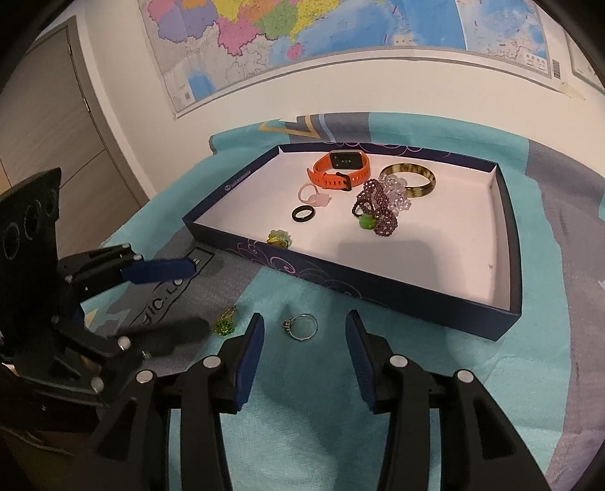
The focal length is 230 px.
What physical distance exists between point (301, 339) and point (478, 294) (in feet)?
0.398

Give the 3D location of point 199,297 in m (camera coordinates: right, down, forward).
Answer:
(-0.090, 0.032, 0.186)

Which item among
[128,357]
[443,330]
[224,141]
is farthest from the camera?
[224,141]

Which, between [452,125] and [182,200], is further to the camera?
[182,200]

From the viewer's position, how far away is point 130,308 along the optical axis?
0.200m

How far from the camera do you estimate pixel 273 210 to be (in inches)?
9.57

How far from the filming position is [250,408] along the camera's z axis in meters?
0.114

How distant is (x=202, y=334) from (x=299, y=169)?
0.251 m

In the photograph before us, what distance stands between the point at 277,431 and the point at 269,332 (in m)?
0.066

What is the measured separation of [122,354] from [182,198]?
0.348m

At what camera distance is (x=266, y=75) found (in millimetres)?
342

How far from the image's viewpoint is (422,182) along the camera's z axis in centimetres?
21.4

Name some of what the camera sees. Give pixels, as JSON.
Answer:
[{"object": "map", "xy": [302, 30]}, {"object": "orange watch", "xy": [340, 170]}, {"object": "black ring", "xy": [303, 214]}, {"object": "silver ring", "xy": [301, 326]}, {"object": "door", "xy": [45, 113]}, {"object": "green-gold ring", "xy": [278, 238]}]

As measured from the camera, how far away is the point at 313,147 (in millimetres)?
290

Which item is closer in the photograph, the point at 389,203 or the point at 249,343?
the point at 249,343

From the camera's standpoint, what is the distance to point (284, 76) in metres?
0.328

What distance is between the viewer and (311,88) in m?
0.328

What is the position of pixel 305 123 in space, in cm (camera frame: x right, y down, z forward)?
(0.4, -25.1, 36.8)
